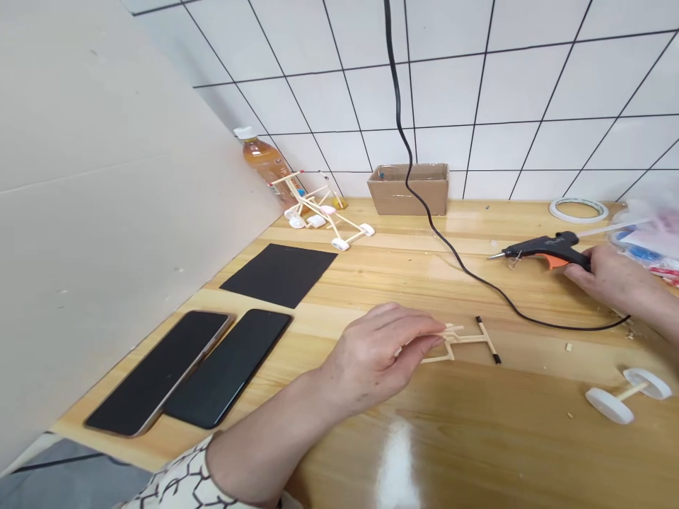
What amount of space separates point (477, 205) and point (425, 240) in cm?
17.4

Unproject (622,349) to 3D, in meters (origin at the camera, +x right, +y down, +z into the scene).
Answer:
(0.307, 0.141, 0.168)

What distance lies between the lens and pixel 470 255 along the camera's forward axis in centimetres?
32.5

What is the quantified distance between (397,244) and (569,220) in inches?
12.77

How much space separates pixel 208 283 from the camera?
467mm

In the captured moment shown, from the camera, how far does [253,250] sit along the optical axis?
50.7 cm

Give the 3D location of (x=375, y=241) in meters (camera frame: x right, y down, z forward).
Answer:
(0.070, -0.033, 0.417)

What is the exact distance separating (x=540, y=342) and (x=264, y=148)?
1.900ft

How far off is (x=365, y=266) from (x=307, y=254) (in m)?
0.213

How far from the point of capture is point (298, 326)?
338mm

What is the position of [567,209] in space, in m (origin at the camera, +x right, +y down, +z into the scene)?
(0.436, -0.119, 0.327)

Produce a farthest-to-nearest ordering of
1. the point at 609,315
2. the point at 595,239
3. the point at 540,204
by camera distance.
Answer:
the point at 540,204, the point at 595,239, the point at 609,315

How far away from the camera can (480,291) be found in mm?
274

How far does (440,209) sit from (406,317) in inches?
13.23

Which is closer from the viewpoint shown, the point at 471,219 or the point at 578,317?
the point at 578,317

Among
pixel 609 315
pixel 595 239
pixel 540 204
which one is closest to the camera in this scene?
pixel 609 315

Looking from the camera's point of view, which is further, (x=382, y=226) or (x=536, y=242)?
(x=382, y=226)

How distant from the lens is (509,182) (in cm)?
36.6

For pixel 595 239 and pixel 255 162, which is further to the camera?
pixel 255 162

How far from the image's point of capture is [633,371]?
14.5 centimetres

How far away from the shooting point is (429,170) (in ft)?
1.307

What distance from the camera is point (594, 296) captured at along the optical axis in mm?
179

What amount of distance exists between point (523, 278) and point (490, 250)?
79 mm
